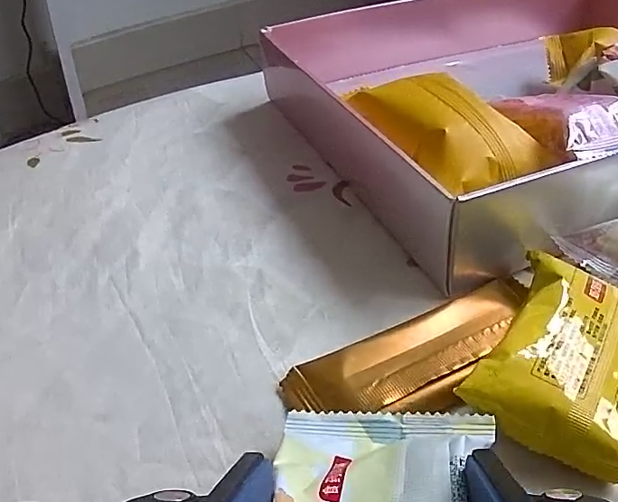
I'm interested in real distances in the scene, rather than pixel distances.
[INFO] point x=461, y=134 ↔ point x=227, y=308 distance: 117 millimetres
[INFO] Euclidean distance point x=402, y=475 to point x=87, y=66: 1179 millimetres
[INFO] line length point x=602, y=466 to point x=471, y=37: 321 millimetres
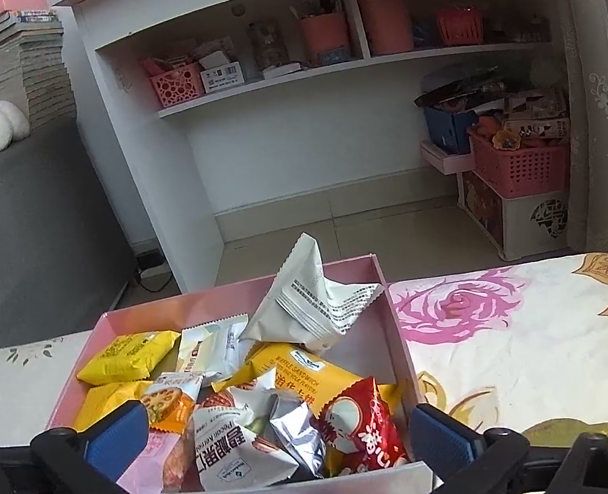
[INFO] point x=279, y=400 ↔ point x=263, y=106 distance: 1009 millimetres
[INFO] Euclidean distance point x=231, y=180 to point x=366, y=226: 400 millimetres
[INFO] line length point x=133, y=425 to point x=217, y=216: 1171 millimetres
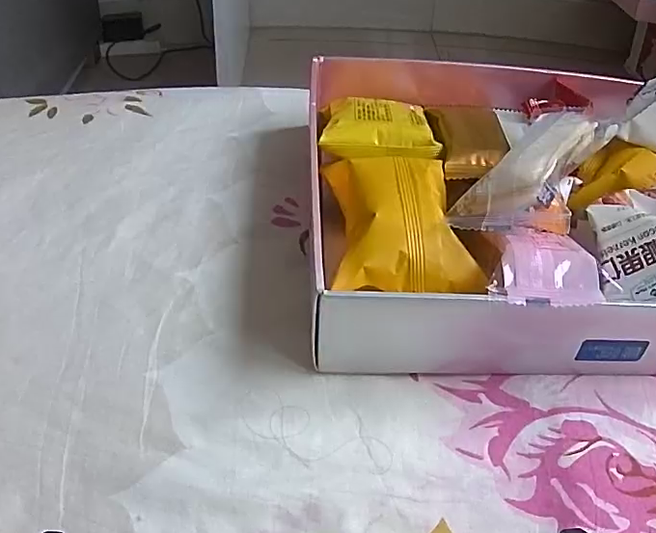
[INFO] point x=305, y=195 ↔ point x=314, y=408 distance: 140 millimetres
[INFO] Euclidean distance point x=102, y=515 to point x=357, y=33: 1149 millimetres
[INFO] line length point x=41, y=138 to point x=319, y=295: 256 millimetres
